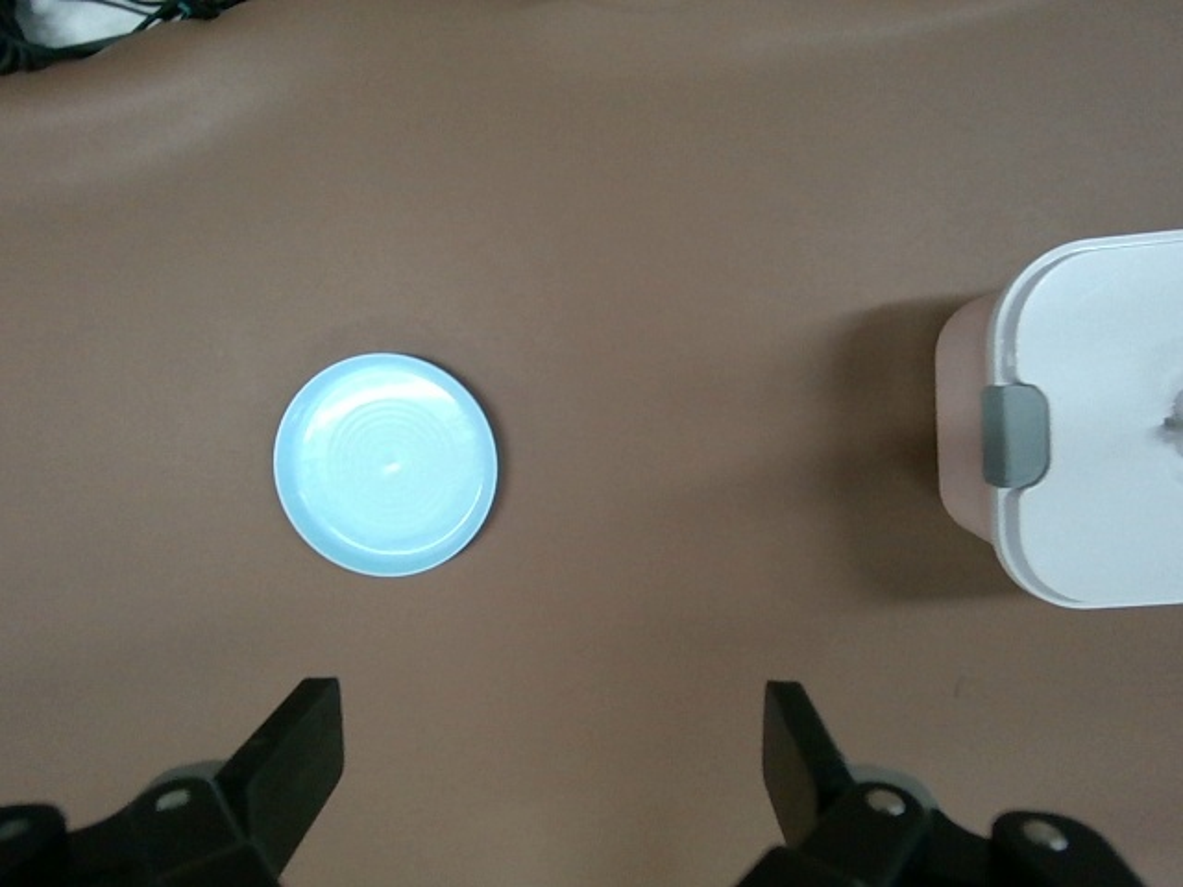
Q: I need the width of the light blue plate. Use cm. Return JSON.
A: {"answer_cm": 18.8}
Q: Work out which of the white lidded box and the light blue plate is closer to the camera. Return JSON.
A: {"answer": "white lidded box"}
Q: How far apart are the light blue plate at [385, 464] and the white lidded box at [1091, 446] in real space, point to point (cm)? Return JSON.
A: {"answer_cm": 51.5}
